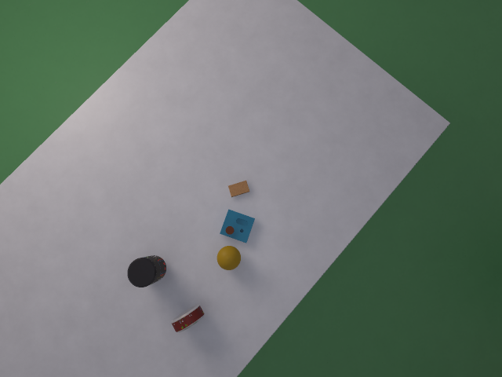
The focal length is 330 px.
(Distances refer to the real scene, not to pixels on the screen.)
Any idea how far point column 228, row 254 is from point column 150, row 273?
Approximately 21 centimeters.

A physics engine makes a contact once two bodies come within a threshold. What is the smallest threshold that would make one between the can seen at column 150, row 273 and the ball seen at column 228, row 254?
Approximately 15 centimeters.

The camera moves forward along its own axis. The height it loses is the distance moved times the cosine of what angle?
Approximately 8 degrees.

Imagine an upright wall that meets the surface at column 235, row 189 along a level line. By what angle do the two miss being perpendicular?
Approximately 0 degrees.

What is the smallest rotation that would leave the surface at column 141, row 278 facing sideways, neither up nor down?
Approximately 90 degrees.

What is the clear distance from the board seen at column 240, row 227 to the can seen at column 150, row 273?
Approximately 18 centimeters.

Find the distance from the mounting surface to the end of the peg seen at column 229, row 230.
Approximately 1 centimeter.

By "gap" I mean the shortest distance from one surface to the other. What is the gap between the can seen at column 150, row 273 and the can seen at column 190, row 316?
Approximately 11 centimeters.

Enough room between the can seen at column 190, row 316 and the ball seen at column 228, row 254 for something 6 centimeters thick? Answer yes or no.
Yes.

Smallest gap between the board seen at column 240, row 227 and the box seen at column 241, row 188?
Approximately 4 centimeters.

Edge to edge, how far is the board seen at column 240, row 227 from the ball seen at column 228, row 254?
Approximately 2 centimeters.

